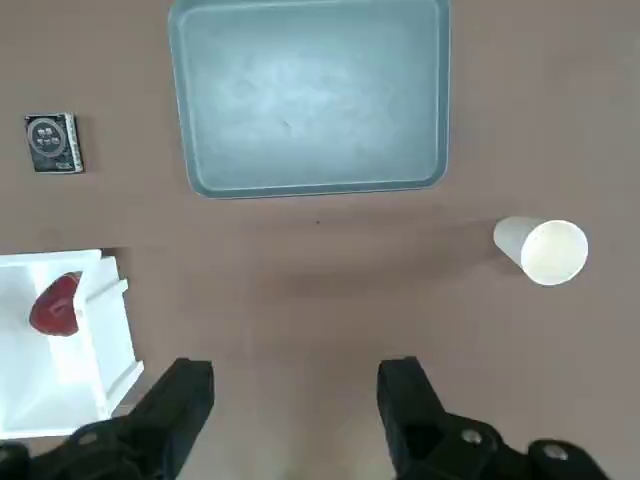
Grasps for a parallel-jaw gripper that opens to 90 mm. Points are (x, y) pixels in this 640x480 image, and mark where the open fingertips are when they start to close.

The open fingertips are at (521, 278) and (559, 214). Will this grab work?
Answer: Yes

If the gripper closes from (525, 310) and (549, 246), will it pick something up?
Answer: No

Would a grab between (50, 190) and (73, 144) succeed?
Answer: No

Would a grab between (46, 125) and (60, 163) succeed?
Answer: No

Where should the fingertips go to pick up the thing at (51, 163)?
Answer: [[44, 110], [70, 177]]

